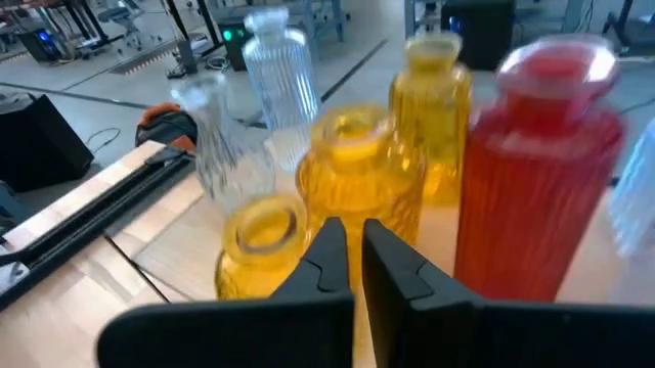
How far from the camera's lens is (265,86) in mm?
266

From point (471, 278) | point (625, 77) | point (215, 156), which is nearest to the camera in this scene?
point (471, 278)

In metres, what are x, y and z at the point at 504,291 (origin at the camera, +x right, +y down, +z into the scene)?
(0.086, 0.053, 0.158)

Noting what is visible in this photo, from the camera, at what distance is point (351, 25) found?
3765 mm

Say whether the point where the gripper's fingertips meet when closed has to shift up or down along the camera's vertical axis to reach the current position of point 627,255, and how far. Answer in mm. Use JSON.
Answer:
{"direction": "down", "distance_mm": 24}

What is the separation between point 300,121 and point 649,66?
2.84m

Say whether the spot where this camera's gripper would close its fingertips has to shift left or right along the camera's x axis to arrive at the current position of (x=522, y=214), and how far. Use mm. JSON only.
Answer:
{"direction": "right", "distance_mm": 64}

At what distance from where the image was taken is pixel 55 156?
2177 mm

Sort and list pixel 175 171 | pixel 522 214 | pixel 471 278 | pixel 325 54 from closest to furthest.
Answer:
1. pixel 522 214
2. pixel 471 278
3. pixel 175 171
4. pixel 325 54

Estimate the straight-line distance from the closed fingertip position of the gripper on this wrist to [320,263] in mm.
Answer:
38

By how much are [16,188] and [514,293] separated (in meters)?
3.00

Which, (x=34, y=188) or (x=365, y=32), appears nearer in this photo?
(x=34, y=188)

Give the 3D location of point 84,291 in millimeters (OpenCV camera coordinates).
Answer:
(-328, 149, 445)

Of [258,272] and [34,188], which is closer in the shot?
[258,272]

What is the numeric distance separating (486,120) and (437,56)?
0.09 m

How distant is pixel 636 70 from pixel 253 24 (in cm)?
280.0

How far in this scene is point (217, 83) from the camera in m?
0.23

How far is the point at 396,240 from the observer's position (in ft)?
0.28

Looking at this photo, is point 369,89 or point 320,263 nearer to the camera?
point 320,263

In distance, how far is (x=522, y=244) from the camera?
0.13 meters

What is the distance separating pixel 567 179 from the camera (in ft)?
0.37

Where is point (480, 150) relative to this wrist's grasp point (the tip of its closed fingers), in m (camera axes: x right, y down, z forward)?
(0.047, -0.030, 0.014)

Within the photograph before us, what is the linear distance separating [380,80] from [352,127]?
2.55 m

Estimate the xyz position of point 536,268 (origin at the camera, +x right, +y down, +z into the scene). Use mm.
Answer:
(91, 37, 142)

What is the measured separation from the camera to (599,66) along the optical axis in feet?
0.36

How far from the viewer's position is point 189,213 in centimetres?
29.4

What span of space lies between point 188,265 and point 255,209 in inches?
5.53
